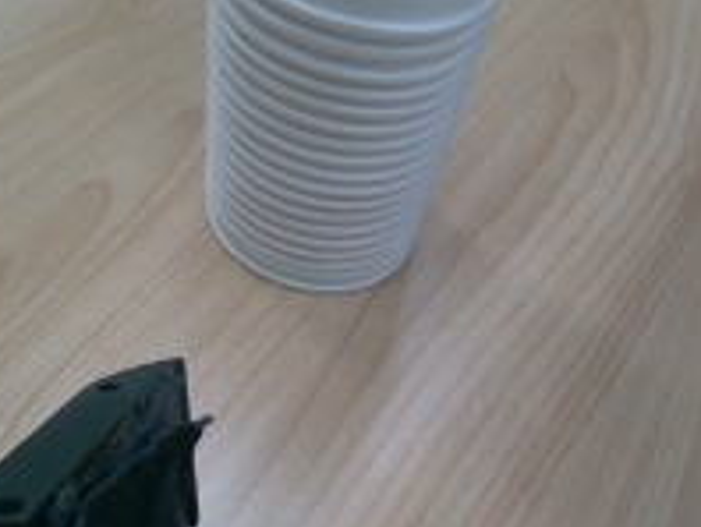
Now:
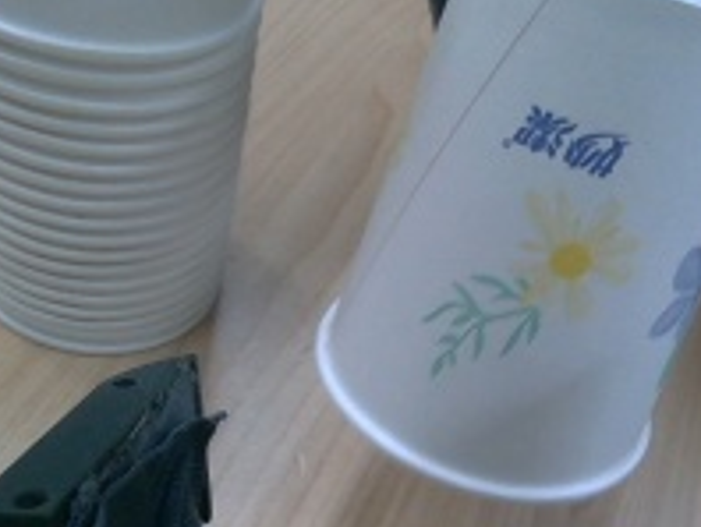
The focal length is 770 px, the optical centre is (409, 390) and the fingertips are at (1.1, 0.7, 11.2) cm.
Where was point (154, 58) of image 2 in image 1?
[405, 35]
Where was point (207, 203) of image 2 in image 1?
[421, 166]
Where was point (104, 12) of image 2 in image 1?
out of view
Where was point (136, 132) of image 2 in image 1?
[379, 98]
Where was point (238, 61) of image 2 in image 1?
[472, 44]
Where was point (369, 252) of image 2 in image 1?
[547, 225]
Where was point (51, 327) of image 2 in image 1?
[273, 263]
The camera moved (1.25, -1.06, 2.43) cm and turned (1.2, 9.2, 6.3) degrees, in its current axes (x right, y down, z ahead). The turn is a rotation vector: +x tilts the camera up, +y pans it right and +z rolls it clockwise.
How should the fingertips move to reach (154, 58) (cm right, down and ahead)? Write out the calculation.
Same point in image 1: (405, 35)
Lens distortion: small
Corrected for the turn = (405, 35) rotated by (-1.2, -9.2, -6.3) degrees = (242, 58)
Parallax in x = 242 - 154 = 88 px
Pixels from centre = 242 - 409 = -167 px
Depth = (focal length * move right - pixels from centre * move ahead) / parallax = (770 * 1.25 - (-167) * 2.43) / 88 = (962.5 - (-405.81)) / 88 = 1368.31 / 88 = 15.5 cm
Right of the camera = (x - centre x) * depth / focal length = (154 - 409) * 15.5 / 770 = -5.1 cm
Down from the camera = (y - centre y) * depth / focal length = (58 - 390) * 15.5 / 770 = -6.7 cm
Offset = (right, down, depth) - fingertips = (-5.1, -6.7, 15.5) - (1.1, 0.7, 11.2) = (-6.2, -7.4, 4.3) cm
Between the fingers? no
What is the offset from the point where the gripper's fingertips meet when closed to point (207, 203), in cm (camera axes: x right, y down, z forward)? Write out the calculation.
Same point in image 1: (421, 166)
Lens distortion: small
Corrected for the turn = (421, 166) rotated by (-1.2, -9.2, -6.3) degrees = (273, 187)
Parallax in x = 273 - 207 = 66 px
Pixels from centre = 273 - 409 = -136 px
Depth = (focal length * move right - pixels from centre * move ahead) / parallax = (770 * 1.25 - (-136) * 2.43) / 66 = (962.5 - (-330.48)) / 66 = 1292.98 / 66 = 19.6 cm
Right of the camera = (x - centre x) * depth / focal length = (207 - 409) * 19.6 / 770 = -5.1 cm
Down from the camera = (y - centre y) * depth / focal length = (203 - 390) * 19.6 / 770 = -4.8 cm
Offset = (right, down, depth) - fingertips = (-5.1, -4.8, 19.6) - (1.1, 0.7, 11.2) = (-6.2, -5.5, 8.4) cm
Between the fingers? no
